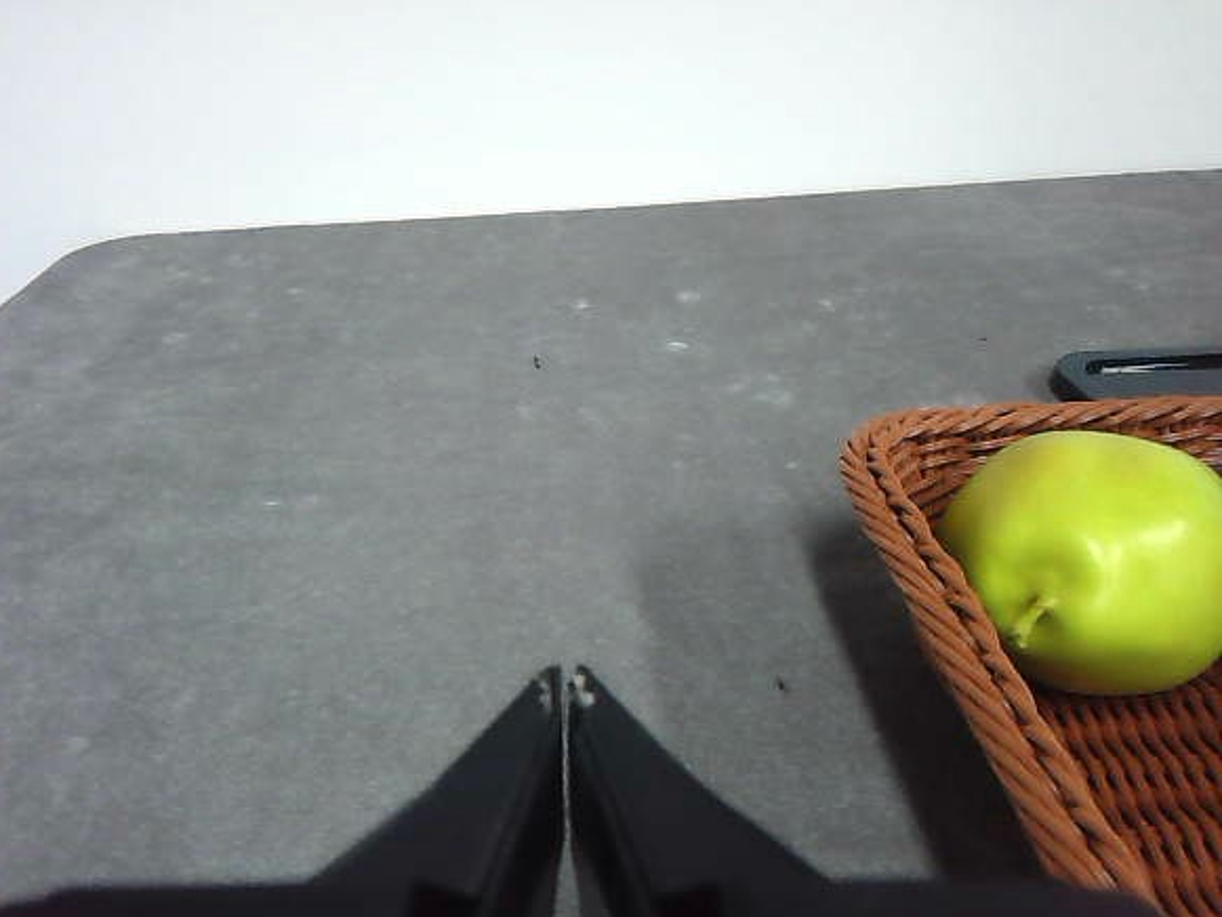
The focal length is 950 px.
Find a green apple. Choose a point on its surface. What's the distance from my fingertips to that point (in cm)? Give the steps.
Where the fingertips would meet: at (564, 699), depth: about 13.3 cm
Green apple: at (1084, 535), depth: about 23.2 cm
Forward = object depth - fingertip depth = 23.2 - 13.3 = 9.9 cm
Right of the fingertips: about 12.5 cm
Down from the fingertips: about -2.0 cm
Distance = sqrt(forward^2 + right^2 + down^2) = sqrt(9.9^2 + 12.5^2 + (-2.0)^2) = 16.1 cm
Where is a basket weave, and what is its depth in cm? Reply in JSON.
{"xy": [1111, 779], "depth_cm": 24.7}
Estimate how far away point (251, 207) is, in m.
0.712
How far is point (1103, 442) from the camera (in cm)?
25.8
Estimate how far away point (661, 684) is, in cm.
30.2
